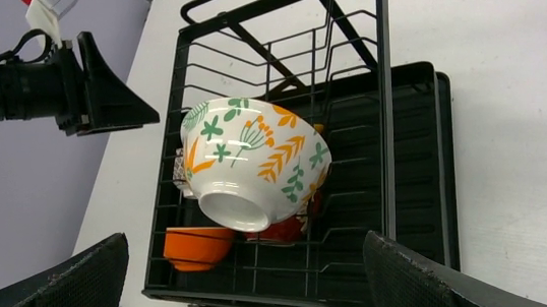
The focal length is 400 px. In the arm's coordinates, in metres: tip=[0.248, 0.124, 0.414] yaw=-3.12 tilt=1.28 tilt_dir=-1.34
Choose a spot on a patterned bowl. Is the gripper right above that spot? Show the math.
Patterned bowl: at (256, 160)
Where the gripper would land: (442, 291)
Gap right in the image ≈ -0.047 m
Gap up in the image ≈ 0.065 m
Image right, in the arm's axes = (cos(yaw), sin(yaw)) = (cos(-3.12), sin(-3.12)) = (-1.000, -0.022)
Image up, in the arm's axes = (-sin(yaw), cos(yaw)) = (0.022, -1.000)
Move = gap right * image right + gap up * image up = -0.047 * (-1.000, -0.022) + 0.065 * (0.022, -1.000) = (0.048, -0.064) m
Target = tip + move = (0.248, 0.124) + (0.048, -0.064) = (0.296, 0.060) m
Distance to move = sqrt(0.048^2 + (-0.064)^2) = 0.080 m
Lined up (within 0.02 m)? 0.080 >= 0.02, so no
